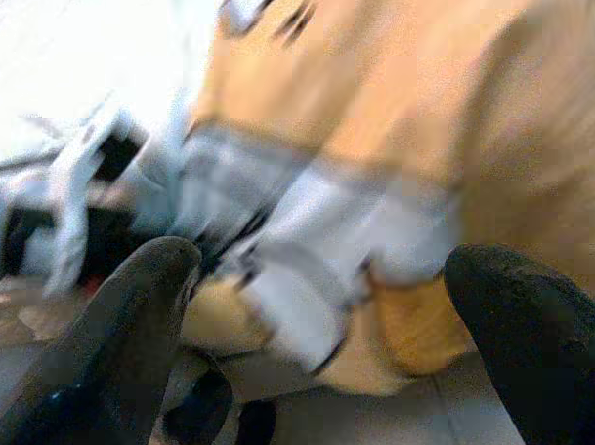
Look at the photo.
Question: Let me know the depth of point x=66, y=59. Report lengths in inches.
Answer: about 13 inches

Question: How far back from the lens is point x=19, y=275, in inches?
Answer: about 8 inches

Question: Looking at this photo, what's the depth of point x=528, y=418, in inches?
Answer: about 3 inches

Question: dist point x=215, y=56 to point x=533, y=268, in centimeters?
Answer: about 24 centimeters

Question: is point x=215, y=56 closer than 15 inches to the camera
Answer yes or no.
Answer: yes

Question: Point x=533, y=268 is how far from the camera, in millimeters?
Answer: about 78 millimeters

